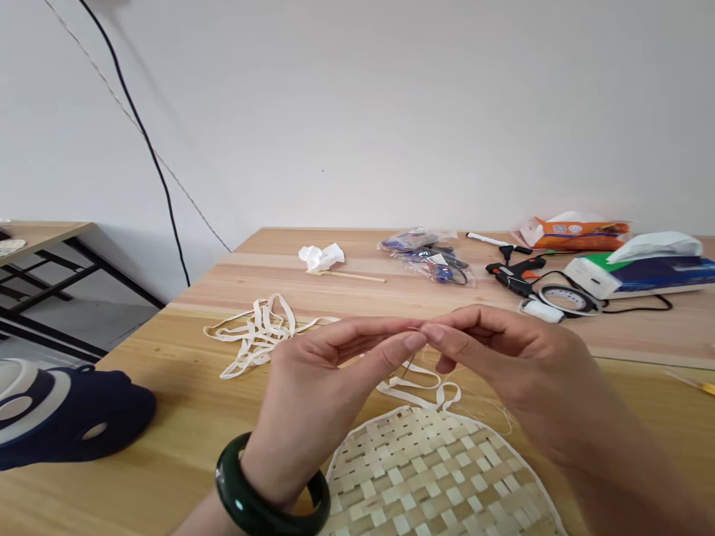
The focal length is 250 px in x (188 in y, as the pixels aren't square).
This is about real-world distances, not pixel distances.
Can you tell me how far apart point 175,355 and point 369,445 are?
337mm

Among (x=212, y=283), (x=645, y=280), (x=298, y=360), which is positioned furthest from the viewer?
(x=212, y=283)

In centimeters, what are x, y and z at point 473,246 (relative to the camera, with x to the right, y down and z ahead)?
(26.7, -6.5, 57.7)

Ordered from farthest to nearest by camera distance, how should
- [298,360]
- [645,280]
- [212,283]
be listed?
1. [212,283]
2. [645,280]
3. [298,360]

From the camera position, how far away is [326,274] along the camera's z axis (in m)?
0.530

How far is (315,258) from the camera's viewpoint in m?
0.533

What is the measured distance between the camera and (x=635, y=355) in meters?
0.340

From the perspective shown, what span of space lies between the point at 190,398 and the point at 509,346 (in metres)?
0.401

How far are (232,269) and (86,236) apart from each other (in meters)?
0.928

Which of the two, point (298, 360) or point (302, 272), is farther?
point (302, 272)

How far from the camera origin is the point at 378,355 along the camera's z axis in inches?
5.37

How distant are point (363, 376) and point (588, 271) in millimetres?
490

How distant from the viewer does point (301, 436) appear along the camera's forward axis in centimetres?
11.4

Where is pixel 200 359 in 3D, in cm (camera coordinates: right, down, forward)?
(-24.1, 18.6, 37.4)

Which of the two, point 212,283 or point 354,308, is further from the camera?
point 212,283

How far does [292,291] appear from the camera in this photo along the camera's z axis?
494mm

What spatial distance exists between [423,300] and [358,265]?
0.599ft

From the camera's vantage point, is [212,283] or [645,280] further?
[212,283]

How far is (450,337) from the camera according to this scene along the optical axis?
0.470ft

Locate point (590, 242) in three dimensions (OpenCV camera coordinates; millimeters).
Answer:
(487, -71, 524)

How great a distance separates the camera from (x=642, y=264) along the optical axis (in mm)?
405

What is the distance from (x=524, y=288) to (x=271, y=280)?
0.484m

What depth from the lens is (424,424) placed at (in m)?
0.273
